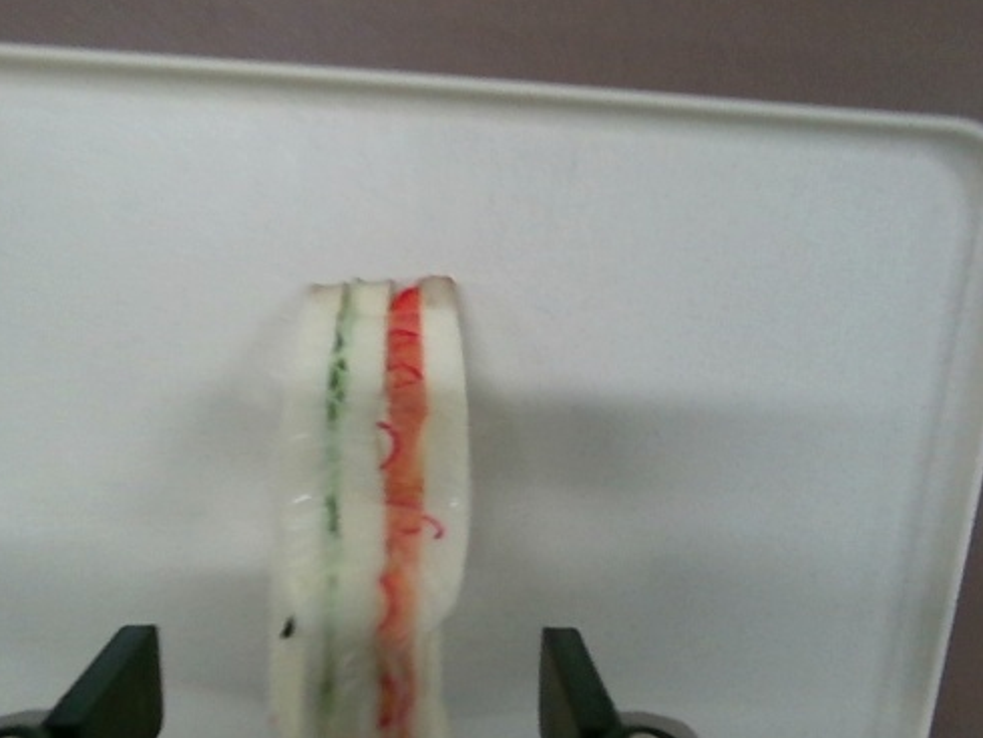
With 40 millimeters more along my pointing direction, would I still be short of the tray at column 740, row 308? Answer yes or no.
yes
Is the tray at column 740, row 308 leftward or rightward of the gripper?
right
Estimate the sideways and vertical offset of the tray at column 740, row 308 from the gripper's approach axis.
121 millimeters right, then 66 millimeters up
